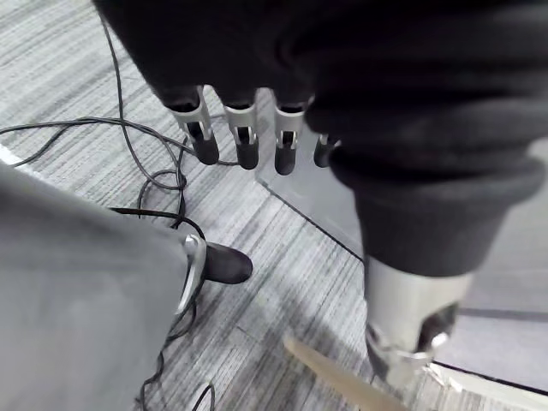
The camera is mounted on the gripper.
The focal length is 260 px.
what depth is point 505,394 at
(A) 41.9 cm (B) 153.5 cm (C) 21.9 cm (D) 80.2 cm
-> A
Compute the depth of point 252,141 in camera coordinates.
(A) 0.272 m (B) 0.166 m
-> B
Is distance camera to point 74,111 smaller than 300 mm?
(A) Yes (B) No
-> B
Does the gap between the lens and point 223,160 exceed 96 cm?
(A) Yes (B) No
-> B
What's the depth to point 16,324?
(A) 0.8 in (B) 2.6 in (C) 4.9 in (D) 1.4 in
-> C
